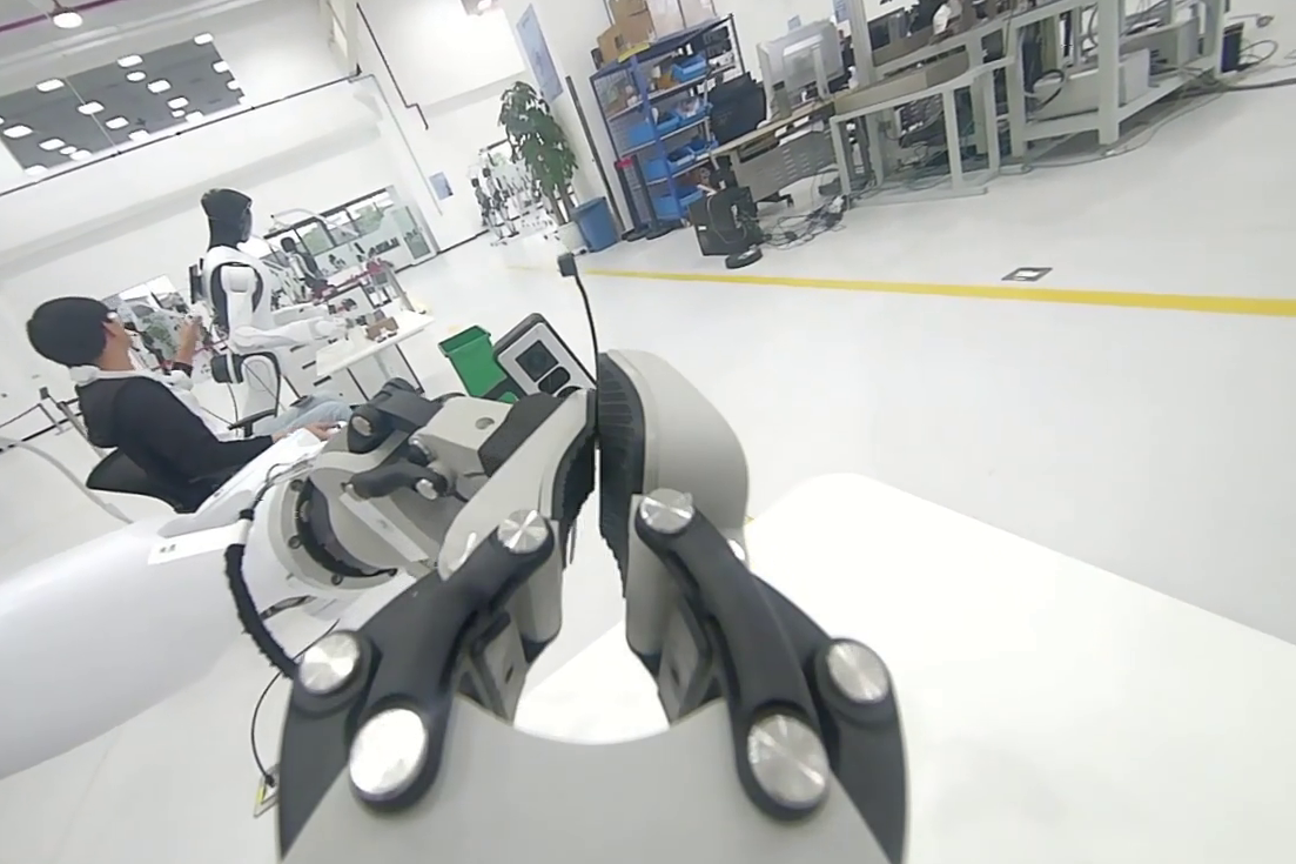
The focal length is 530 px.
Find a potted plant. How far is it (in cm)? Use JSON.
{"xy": [534, 134], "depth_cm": 527.5}
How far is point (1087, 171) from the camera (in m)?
2.650
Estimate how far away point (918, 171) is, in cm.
364.4
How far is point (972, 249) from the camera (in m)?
2.427
